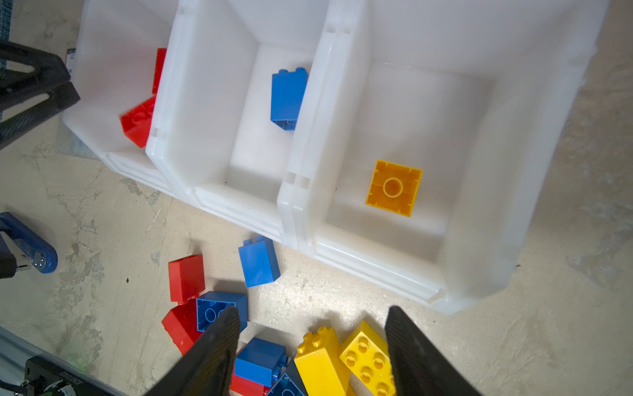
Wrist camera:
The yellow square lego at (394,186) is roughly 31 mm across.
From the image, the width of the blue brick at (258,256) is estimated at 35 mm.
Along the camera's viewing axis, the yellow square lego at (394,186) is 158 mm out.
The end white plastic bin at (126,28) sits 224 mm from the camera.
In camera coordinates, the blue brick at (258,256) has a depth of 220 mm.
